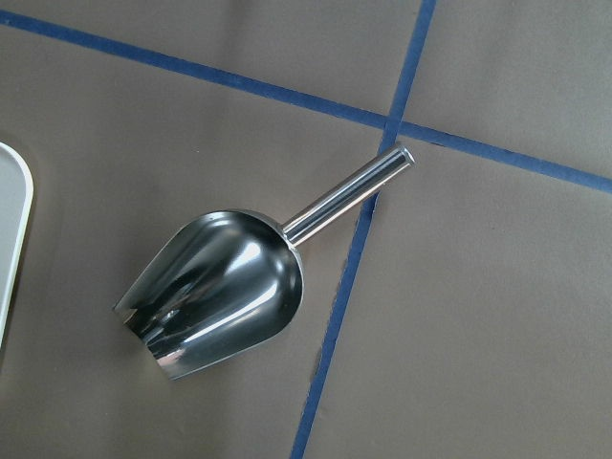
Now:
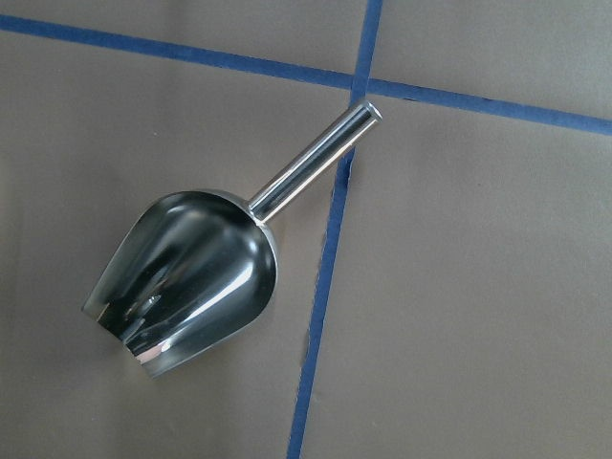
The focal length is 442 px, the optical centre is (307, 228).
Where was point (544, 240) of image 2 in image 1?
[548, 286]
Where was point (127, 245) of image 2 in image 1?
[163, 254]
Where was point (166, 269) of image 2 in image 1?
[196, 280]
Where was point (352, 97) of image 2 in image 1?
[384, 136]
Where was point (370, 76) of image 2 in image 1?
[403, 119]
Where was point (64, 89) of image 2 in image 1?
[118, 102]
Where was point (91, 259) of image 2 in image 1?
[124, 262]
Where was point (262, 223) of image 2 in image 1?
[293, 246]
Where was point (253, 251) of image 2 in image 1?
[280, 271]
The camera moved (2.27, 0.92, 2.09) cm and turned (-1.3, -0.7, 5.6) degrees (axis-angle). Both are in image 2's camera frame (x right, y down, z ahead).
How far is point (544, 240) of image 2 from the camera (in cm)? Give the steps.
Match in image 1: (548, 286)
Lens distortion: small
Without the rotation = (548, 286) rotated by (1.3, 0.7, -5.6) degrees = (559, 252)
Disparity in x = 559 − 544 = 15 px
Pixels from centre = 559 − 307 = 252 px
Depth = (focal length × move right − pixels from centre × move ahead) / disparity = (442 × 2.27 − 252 × 2.09) / 15 = (1003.34 − 526.68) / 15 = 476.66 / 15 = 31.8 cm
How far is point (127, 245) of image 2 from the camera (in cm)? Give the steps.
Match in image 1: (163, 254)
Lens distortion: small
Without the rotation = (163, 254) rotated by (1.3, 0.7, -5.6) degrees = (172, 257)
Disparity in x = 172 − 127 = 45 px
Pixels from centre = 172 − 307 = -135 px
Depth = (focal length × move right − pixels from centre × move ahead) / disparity = (442 × 2.27 − (-135) × 2.09) / 45 = (1003.34 − (-282.15)) / 45 = 1285.49 / 45 = 28.6 cm
